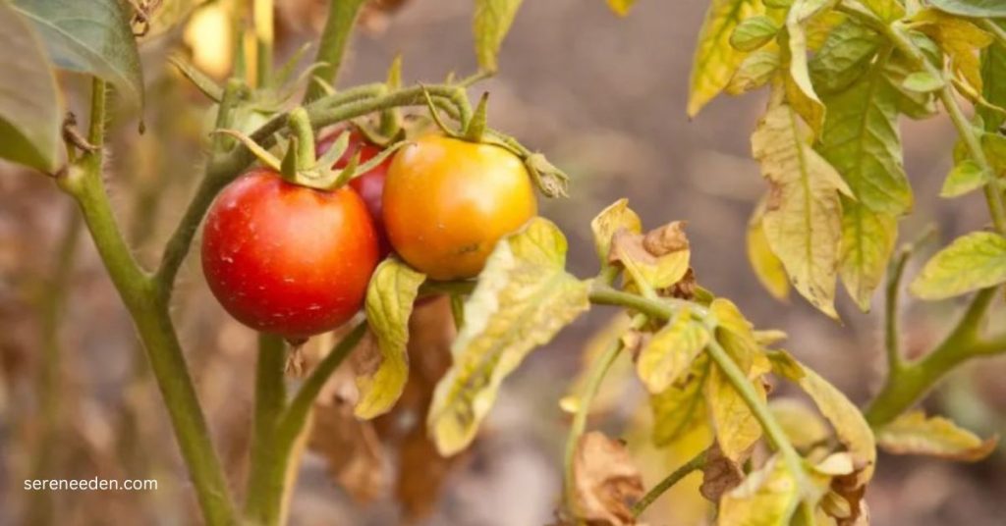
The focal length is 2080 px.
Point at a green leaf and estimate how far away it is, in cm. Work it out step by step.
Position in the image: (505, 328)
Edge pixels: (436, 447), (559, 232)
Span in pixels = √((559 − 436)² + (447 − 232)²) = 248 px
Real span ≈ 7.1 cm
Depth = focal length × real span ÷ span in pixels = 2080 × 7.1 ÷ 248 = 59.5 cm
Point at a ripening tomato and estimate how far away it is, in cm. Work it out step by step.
Position in the image: (289, 253)
Edge pixels: (204, 228), (367, 282)
Span in pixels = √((367 − 204)² + (282 − 228)²) = 172 px
Real span ≈ 5.5 cm
Depth = focal length × real span ÷ span in pixels = 2080 × 5.5 ÷ 172 = 66.5 cm
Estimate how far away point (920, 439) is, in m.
0.82
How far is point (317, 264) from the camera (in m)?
0.66
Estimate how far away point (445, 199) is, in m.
0.65
